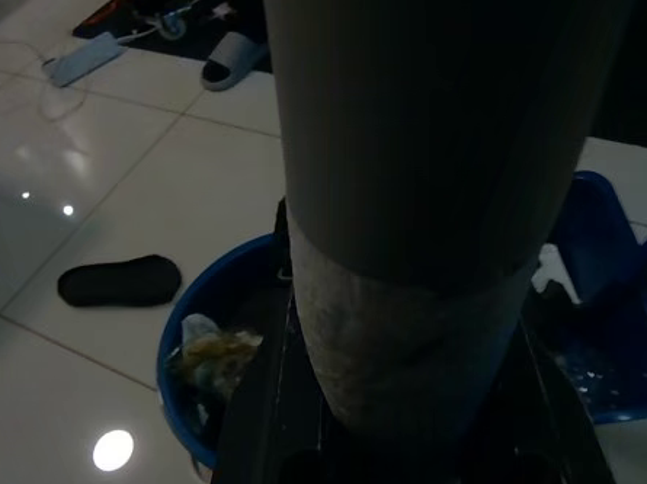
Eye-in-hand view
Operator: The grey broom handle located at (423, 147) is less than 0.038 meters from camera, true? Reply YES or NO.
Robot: NO
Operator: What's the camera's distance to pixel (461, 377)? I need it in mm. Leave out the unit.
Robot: 61
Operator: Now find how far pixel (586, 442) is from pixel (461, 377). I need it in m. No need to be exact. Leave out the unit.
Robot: 0.02
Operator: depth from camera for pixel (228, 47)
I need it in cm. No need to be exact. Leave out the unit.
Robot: 136
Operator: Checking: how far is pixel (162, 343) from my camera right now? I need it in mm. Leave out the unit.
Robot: 640
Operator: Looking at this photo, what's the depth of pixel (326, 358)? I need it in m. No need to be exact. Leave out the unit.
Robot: 0.06
